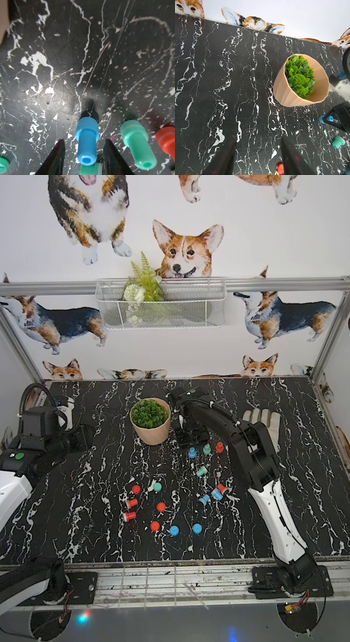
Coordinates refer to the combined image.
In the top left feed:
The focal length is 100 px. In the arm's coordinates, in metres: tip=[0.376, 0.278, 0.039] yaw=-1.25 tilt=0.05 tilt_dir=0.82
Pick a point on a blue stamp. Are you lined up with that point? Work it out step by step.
Blue stamp: at (86, 144)
Going straight down, the gripper lands at: (86, 144)
Gap right in the picture: about 0.001 m
Gap up in the picture: about 0.006 m
Picture right, in the arm's axes = (cos(yaw), sin(yaw)) = (cos(-1.25), sin(-1.25)) = (0.315, -0.949)
Picture up, in the arm's axes = (-sin(yaw), cos(yaw)) = (0.949, 0.315)
Move = gap right * picture right + gap up * picture up = 0.001 * (0.315, -0.949) + 0.006 * (0.949, 0.315) = (0.006, 0.001) m
New position = tip + move = (0.376, 0.278) + (0.006, 0.001) = (0.382, 0.279) m
Distance to move = sqrt(0.006^2 + 0.001^2) = 0.006 m
Lined up (within 0.02 m)? 0.006 < 0.02, so yes
